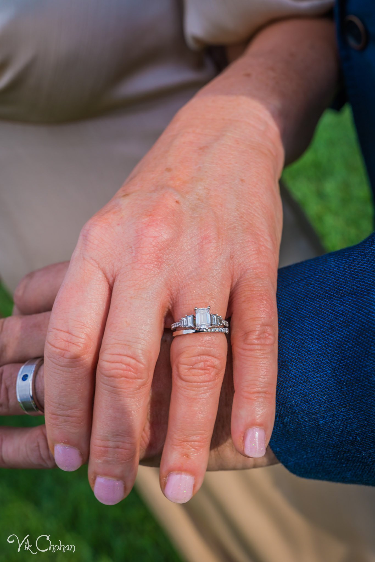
What depth would a depth sensor at the camera report for the man's silver ring at (28, 387)? 26 centimetres
What depth would a depth sensor at the camera report for the pave diamond band at (201, 322)? 23 centimetres
What depth would a depth sensor at the camera report for point (57, 133)? 33 centimetres
What depth would a depth sensor at the camera report for point (74, 302)? 23 centimetres
What depth would a depth sensor at the camera report for point (150, 245)? 24 centimetres
What depth would a depth sensor at the camera report for point (110, 28)? 29 centimetres
